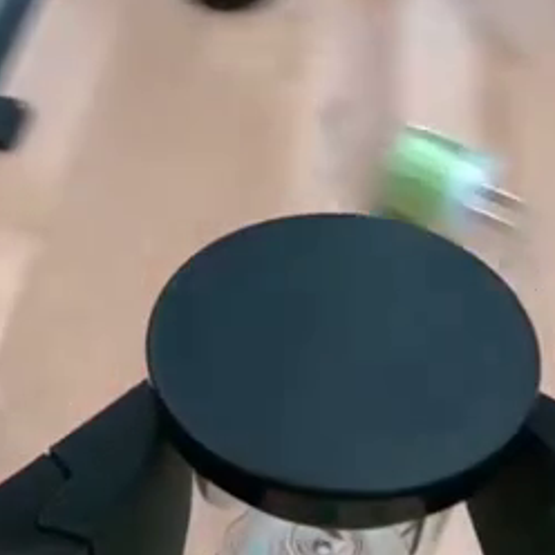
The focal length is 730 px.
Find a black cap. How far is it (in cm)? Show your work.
Location: (345, 356)
Endpoints: (151, 371), (538, 371)
Apparent size = 538 - 151 = 387 px
Physical size ≈ 4.4 cm
Depth = focal length * physical size / apparent size = 730 * 4.4 / 387 = 8.3 cm
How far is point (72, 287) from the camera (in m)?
0.276
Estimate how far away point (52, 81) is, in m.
0.345
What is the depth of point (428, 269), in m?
0.093
